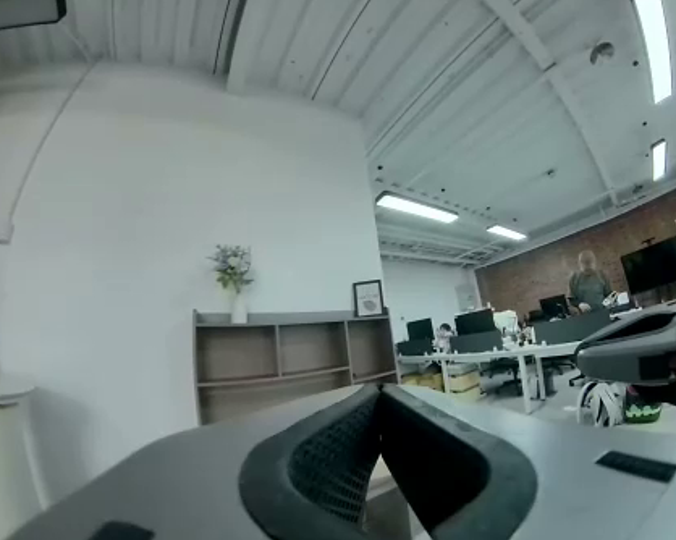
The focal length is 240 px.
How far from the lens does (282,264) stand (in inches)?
49.10

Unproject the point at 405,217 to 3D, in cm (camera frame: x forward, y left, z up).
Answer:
(386.4, -108.7, 87.0)

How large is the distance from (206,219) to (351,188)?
915 millimetres

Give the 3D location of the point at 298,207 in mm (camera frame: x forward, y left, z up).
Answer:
(1380, 229, 352)

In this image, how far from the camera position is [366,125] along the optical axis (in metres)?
2.07

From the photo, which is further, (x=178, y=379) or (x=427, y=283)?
(x=427, y=283)

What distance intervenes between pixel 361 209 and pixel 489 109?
165.8 centimetres

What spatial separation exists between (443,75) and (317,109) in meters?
1.03

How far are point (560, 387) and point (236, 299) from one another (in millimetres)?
4015

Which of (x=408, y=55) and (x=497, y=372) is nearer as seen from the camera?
(x=408, y=55)

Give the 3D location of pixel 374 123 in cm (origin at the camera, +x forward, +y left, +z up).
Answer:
(205.0, -30.4, 135.6)

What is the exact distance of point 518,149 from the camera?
7.306ft

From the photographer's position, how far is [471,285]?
5.42m

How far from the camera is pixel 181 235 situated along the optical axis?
1074 millimetres

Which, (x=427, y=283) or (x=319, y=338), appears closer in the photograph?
(x=319, y=338)

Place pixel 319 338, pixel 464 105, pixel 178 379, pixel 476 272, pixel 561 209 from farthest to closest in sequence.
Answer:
1. pixel 476 272
2. pixel 561 209
3. pixel 464 105
4. pixel 319 338
5. pixel 178 379

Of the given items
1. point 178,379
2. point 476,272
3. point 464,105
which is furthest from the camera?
point 476,272

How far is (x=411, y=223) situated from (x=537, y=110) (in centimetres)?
258.7

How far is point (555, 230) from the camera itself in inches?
156.94

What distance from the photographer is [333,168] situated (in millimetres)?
1582

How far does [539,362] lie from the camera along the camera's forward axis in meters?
2.36

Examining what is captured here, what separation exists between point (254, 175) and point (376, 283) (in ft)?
3.00

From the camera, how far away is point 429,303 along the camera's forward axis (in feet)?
15.63
